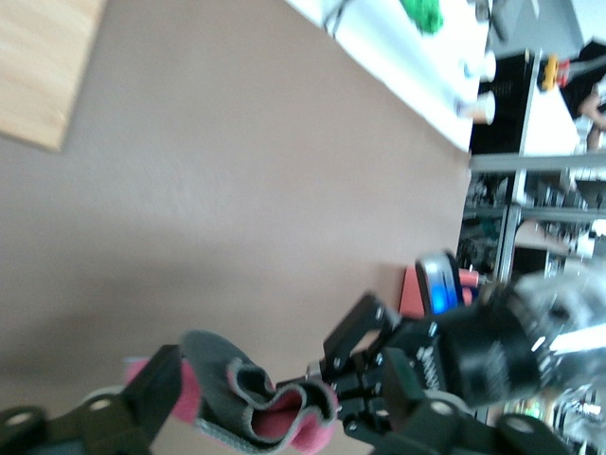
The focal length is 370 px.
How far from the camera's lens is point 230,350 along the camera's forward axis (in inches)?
10.55

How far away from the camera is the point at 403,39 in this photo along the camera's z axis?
87.4 cm

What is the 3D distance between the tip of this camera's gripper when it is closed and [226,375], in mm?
83

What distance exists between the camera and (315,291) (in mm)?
722

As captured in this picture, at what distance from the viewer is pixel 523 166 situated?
113.6 centimetres

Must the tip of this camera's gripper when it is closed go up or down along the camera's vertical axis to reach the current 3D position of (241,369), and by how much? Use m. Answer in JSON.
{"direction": "down", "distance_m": 0.027}

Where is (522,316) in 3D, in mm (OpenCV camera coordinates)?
(137, 54, 231)

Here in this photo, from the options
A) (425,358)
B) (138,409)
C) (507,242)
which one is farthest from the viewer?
(507,242)

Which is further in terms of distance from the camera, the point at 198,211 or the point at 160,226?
the point at 198,211

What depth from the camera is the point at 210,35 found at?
51.6 centimetres

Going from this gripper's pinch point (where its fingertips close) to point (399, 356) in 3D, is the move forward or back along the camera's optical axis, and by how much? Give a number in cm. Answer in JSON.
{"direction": "back", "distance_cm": 2.4}

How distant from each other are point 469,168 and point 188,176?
1.000 meters

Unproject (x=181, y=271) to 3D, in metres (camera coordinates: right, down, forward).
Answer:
(-0.176, 0.056, 0.516)

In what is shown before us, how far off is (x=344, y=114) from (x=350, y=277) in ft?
1.122

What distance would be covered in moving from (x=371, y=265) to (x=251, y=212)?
37.0cm

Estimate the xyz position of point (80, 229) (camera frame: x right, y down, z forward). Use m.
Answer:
(-0.261, -0.002, 0.422)

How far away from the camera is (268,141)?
607 millimetres

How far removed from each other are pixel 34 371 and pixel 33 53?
33.8 cm

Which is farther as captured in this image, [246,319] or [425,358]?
[246,319]

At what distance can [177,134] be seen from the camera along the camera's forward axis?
49.5 cm

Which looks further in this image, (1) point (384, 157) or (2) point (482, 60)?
(2) point (482, 60)

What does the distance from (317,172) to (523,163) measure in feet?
2.594

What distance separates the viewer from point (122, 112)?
1.456ft

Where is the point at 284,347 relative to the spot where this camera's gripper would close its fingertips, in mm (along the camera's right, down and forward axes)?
(-29, 150, 509)

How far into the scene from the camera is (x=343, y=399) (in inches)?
9.72

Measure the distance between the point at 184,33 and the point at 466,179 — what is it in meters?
1.000

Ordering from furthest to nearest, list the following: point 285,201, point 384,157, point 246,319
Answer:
point 384,157, point 285,201, point 246,319
